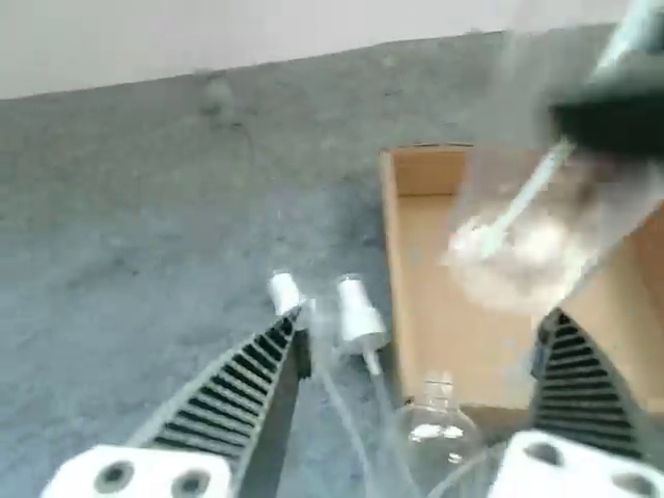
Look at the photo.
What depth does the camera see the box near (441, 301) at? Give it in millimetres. 266 millimetres, roughly.
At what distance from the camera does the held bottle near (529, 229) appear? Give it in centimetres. I'd estimate 11.0 centimetres.
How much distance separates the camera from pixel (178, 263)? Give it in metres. 0.291 metres from the camera.
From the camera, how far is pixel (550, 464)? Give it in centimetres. Pixel (550, 464) sits about 7.5 centimetres away.
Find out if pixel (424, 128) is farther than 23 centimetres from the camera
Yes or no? yes
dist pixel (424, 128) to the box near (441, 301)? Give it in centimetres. 15.1 centimetres
